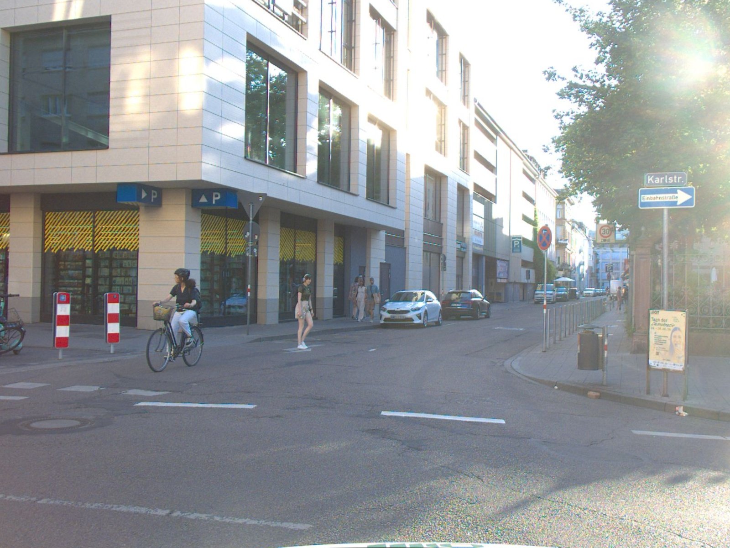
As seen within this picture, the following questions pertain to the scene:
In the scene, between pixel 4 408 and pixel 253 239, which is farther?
pixel 253 239

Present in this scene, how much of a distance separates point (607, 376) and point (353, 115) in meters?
19.2

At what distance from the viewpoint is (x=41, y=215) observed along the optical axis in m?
22.4

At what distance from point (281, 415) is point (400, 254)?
99.8 feet

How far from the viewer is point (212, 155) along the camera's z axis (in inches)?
752

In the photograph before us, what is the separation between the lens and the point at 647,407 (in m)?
10.7

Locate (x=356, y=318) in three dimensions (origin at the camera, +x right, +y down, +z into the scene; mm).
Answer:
(-348, 1805, 31468)

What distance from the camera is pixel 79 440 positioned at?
7.06 m

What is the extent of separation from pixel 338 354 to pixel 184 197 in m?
6.99

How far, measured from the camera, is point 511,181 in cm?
7206

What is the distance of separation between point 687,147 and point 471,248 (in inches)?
1489

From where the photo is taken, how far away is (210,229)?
22.2m

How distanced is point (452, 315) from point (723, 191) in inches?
886

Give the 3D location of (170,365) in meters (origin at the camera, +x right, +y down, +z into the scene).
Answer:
(-3.32, 1.48, 12.73)

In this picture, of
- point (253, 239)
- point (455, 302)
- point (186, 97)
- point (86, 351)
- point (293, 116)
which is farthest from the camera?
point (455, 302)

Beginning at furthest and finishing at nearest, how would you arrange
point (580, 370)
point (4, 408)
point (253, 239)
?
point (253, 239)
point (580, 370)
point (4, 408)

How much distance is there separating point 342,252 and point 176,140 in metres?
14.0

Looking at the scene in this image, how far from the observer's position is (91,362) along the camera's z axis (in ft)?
46.1

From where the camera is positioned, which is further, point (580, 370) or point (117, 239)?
point (117, 239)

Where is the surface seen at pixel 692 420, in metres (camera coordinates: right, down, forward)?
(4.33, 1.84, 9.63)

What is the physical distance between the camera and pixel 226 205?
2038cm

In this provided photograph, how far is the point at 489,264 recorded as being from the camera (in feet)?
236

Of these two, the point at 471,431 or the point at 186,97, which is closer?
the point at 471,431
